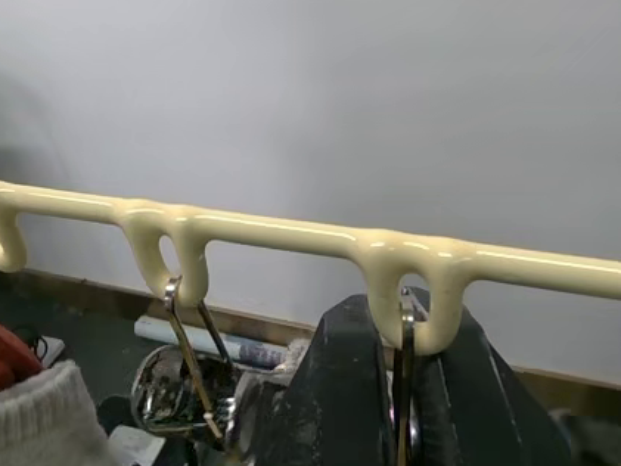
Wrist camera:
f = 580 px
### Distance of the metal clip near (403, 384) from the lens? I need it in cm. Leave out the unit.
7.8

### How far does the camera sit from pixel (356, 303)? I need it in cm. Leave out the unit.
9.0

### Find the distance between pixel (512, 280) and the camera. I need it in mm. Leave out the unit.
75

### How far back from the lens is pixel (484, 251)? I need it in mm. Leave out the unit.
76

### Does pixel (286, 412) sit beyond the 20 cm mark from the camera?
no

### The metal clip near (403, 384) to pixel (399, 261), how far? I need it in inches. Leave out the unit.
0.7

